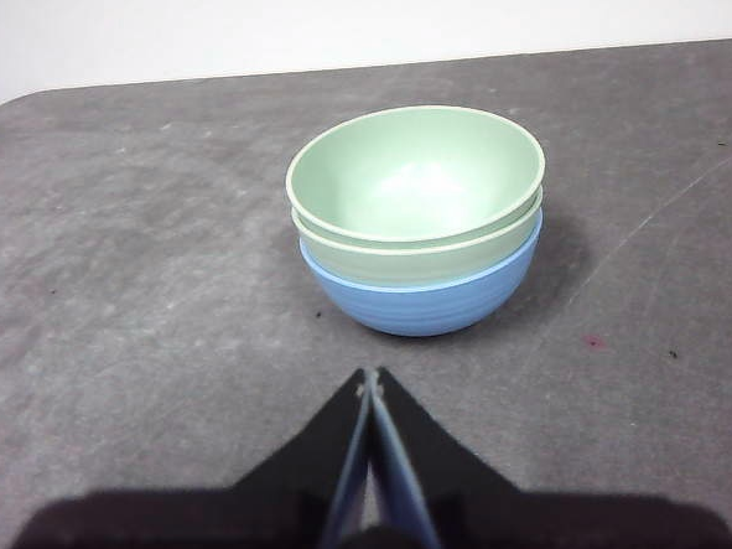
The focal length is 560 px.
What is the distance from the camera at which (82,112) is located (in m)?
0.809

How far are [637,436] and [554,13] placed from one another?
0.580 meters

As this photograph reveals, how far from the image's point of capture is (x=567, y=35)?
67.7cm

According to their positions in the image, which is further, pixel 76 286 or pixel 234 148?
pixel 234 148

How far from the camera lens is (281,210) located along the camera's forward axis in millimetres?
469

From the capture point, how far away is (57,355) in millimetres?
354

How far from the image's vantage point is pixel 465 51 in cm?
72.2

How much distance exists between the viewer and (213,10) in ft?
2.559

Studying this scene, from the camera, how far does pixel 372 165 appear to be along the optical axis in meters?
0.344

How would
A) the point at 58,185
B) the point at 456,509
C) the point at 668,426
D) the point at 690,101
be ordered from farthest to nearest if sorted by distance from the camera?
the point at 58,185 → the point at 690,101 → the point at 668,426 → the point at 456,509

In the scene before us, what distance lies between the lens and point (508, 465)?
242mm

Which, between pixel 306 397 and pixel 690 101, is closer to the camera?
pixel 306 397

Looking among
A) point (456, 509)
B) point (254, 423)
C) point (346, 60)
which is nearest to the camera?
point (456, 509)

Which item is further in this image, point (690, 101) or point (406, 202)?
point (690, 101)

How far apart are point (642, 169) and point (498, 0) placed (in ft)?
1.173

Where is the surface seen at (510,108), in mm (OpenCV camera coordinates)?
(147, -168, 565)

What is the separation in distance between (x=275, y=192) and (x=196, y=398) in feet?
0.783

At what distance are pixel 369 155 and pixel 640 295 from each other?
6.94 inches

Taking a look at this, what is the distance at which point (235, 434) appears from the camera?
28.0 centimetres

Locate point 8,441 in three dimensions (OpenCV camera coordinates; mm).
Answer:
(-190, 89, 300)

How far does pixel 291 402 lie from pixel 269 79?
615 mm

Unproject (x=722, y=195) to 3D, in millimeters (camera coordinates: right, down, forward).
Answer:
(243, -54, 380)

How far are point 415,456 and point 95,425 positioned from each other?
0.264 m
